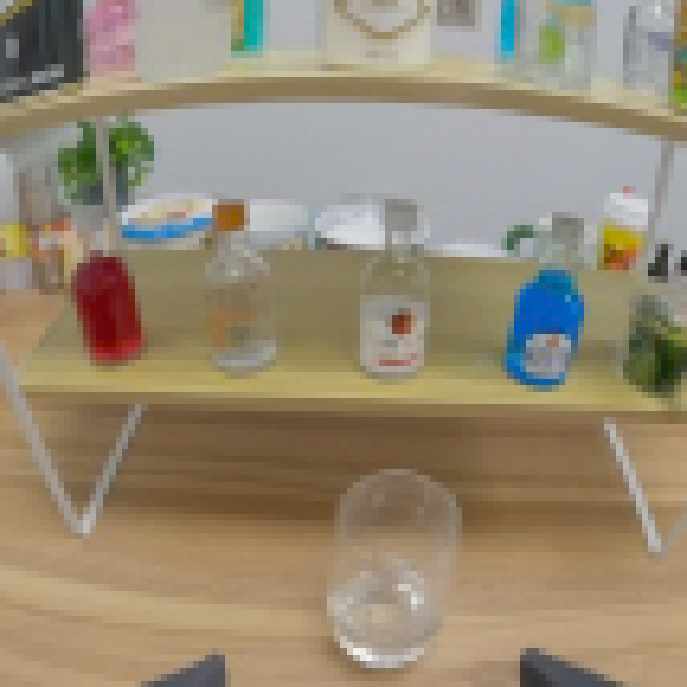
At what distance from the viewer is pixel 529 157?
1978 mm

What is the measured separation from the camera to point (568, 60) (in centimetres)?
21.7

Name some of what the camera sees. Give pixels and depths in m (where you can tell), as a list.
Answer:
- empty clear glass (394, 568)
- blue-liquid bottle (548, 324): 0.291 m
- red-labelled clear bottle (394, 298)
- red-liquid bottle (112, 298): 0.308 m
- white two-level wire shelf (317, 388)
- plant (112, 157)

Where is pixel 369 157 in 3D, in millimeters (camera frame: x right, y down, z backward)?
(92, -704, -2032)

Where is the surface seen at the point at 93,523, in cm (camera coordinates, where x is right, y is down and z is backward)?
(-21.0, 14.5, -41.7)

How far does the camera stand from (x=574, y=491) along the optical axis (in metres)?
0.450

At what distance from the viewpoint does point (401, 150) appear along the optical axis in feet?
6.601

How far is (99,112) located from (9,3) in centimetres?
8.8

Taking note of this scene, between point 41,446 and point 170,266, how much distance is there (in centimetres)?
18.4

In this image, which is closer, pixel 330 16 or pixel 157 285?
pixel 330 16

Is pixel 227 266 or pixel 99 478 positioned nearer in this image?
pixel 227 266

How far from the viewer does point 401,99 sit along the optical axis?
0.714 feet

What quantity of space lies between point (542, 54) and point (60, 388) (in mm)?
322

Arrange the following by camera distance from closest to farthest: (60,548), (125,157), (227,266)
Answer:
1. (227,266)
2. (60,548)
3. (125,157)

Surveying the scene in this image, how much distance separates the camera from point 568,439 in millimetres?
506

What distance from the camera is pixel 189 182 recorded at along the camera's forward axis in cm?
211.7

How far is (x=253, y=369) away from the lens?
0.321m

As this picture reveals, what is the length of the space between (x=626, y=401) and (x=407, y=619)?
0.180 meters
